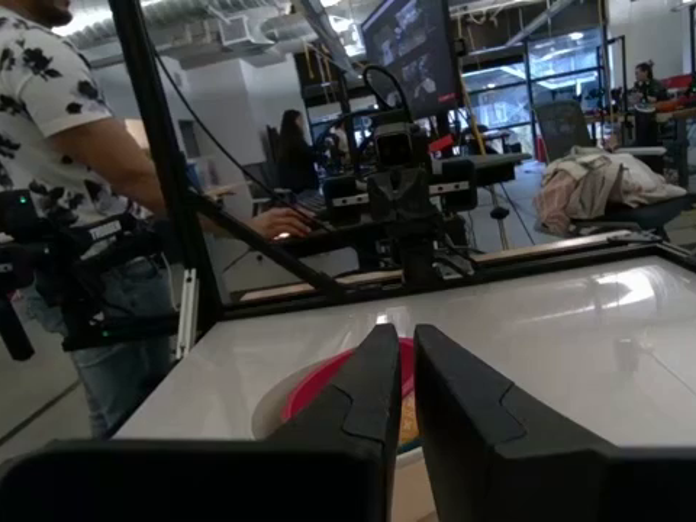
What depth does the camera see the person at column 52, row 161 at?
The camera sees the person at column 52, row 161 at a depth of 83.4 centimeters.
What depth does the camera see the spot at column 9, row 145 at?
The camera sees the spot at column 9, row 145 at a depth of 81.7 centimeters.
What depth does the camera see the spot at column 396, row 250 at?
The camera sees the spot at column 396, row 250 at a depth of 79.4 centimeters.
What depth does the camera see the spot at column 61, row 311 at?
The camera sees the spot at column 61, row 311 at a depth of 83.9 centimeters.
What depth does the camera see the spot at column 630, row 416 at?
The camera sees the spot at column 630, row 416 at a depth of 37.5 centimeters.
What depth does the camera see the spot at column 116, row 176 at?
The camera sees the spot at column 116, row 176 at a depth of 83.3 centimeters.
